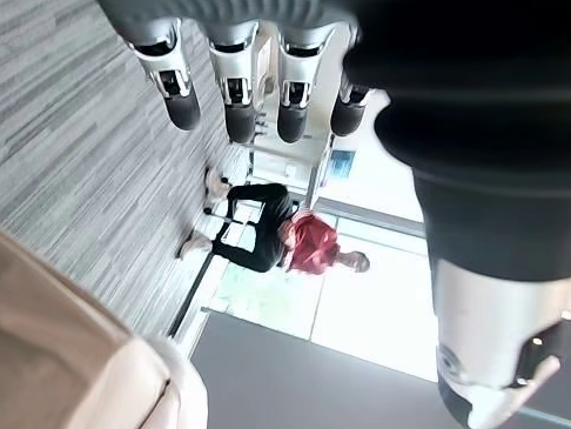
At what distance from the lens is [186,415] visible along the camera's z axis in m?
0.571

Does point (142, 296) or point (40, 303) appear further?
point (142, 296)

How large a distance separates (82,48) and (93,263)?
0.638 meters

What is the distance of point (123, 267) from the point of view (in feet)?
4.509

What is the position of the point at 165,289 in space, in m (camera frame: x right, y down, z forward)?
(-0.572, 0.357, 1.754)

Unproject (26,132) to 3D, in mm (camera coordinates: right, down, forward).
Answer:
(-571, -182, 826)

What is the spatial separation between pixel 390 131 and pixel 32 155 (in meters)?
0.987

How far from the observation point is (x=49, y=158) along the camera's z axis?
0.911m

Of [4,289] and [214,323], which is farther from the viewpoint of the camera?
[214,323]

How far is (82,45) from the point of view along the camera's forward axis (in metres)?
0.918

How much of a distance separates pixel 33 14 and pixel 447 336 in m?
0.970

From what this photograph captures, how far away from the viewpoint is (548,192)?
0.070m

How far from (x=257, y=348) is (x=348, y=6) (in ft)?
7.230

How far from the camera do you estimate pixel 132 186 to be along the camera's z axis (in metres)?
1.284

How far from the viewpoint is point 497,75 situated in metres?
0.060

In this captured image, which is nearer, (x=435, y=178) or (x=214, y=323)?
(x=435, y=178)

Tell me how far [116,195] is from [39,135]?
14.64 inches

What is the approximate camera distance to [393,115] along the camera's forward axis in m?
0.082

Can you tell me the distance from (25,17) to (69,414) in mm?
767

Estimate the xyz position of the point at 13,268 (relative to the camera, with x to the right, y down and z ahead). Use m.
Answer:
(-0.299, 0.059, 0.411)

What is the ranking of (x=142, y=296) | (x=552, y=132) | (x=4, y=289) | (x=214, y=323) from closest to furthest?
(x=552, y=132) < (x=4, y=289) < (x=142, y=296) < (x=214, y=323)

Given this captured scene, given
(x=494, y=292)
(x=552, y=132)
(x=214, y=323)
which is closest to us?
(x=552, y=132)

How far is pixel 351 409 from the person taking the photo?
6.417 ft
